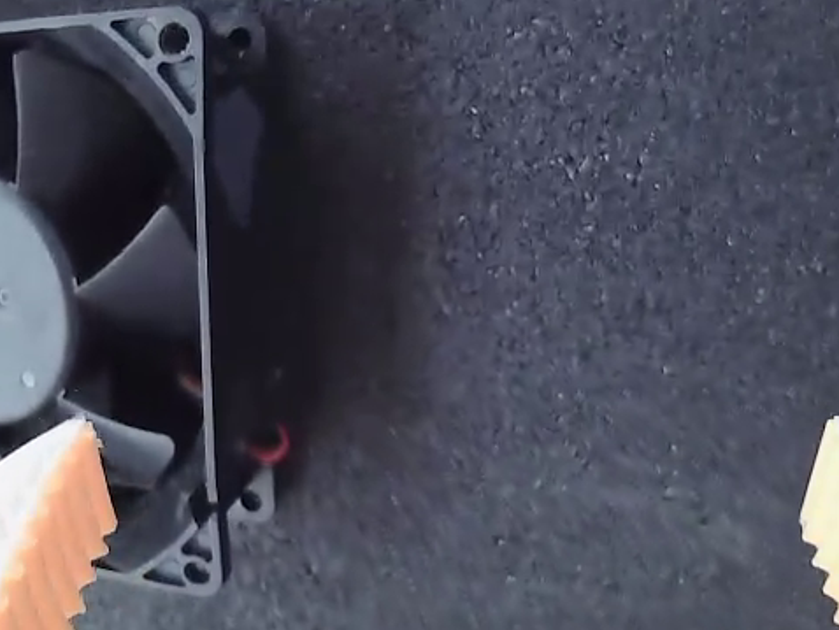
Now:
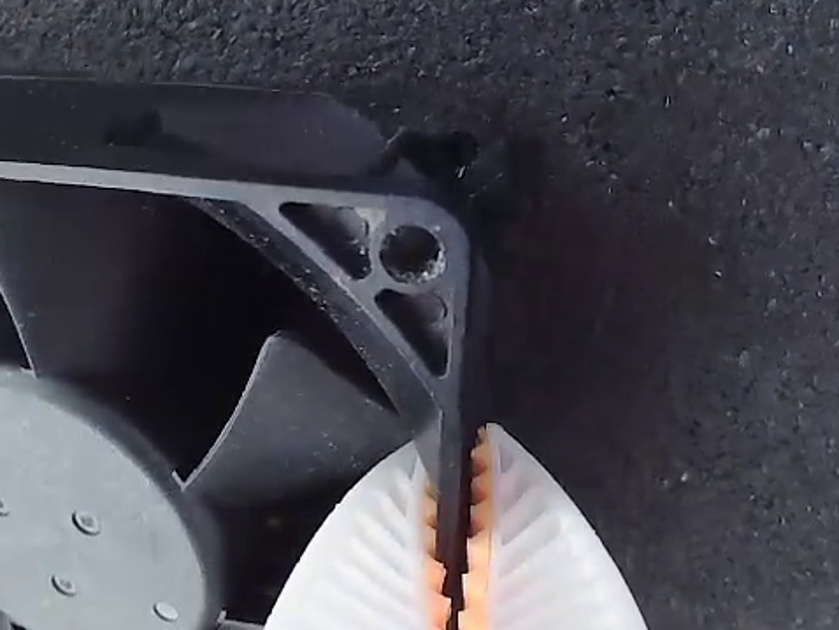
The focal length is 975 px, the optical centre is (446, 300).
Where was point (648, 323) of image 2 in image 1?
[423, 176]
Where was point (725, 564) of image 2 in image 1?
[474, 404]
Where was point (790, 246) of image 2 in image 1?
[531, 128]
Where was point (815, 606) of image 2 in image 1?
[553, 466]
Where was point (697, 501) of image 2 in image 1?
[452, 336]
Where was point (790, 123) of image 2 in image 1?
[537, 39]
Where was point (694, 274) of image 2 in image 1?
[459, 141]
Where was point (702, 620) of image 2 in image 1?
[455, 463]
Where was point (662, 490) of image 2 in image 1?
[425, 322]
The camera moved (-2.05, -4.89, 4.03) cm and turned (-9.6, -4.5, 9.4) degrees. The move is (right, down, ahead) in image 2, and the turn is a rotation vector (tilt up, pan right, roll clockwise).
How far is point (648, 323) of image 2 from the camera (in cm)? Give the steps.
Match in image 1: (423, 176)
Lens distortion: small
Without the rotation = (423, 176) rotated by (9.6, 4.5, -9.4) degrees = (466, 5)
Shift in y = 5 − 323 = -318 px
Pixels from centre = 5 − 300 = -295 px
Depth = (focal length × move down − pixels from centre × move ahead) ÷ shift = (975 × (-4.89) − (-295) × 4.03) ÷ (-318) = (-4767.75 − (-1188.85)) ÷ (-318) = -3578.9 ÷ (-318) = 11.3 cm
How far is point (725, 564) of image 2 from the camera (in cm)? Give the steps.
Match in image 1: (474, 404)
Lens distortion: too large to triangulate
Depth by eye ≈ 12.6 cm
